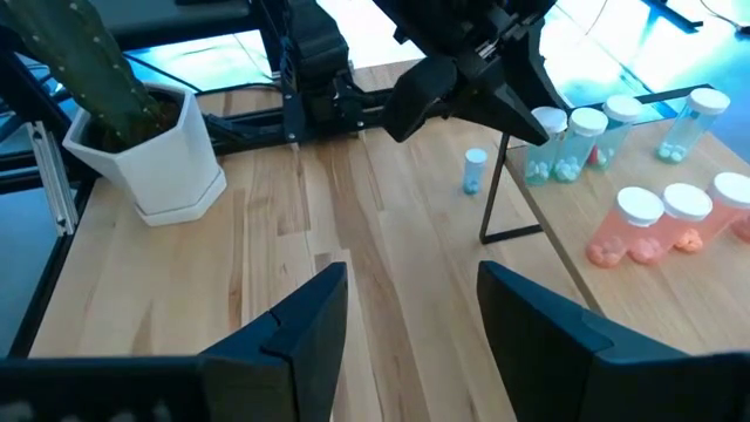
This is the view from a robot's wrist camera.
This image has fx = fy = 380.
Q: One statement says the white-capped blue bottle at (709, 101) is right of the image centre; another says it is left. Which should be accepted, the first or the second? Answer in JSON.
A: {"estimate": "the first"}
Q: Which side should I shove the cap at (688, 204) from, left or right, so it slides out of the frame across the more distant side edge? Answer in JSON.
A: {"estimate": "right"}
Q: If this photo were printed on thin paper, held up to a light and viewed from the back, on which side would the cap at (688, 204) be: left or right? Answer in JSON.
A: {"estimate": "left"}
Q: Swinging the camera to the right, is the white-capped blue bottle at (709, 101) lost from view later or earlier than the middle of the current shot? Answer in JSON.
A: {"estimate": "later"}
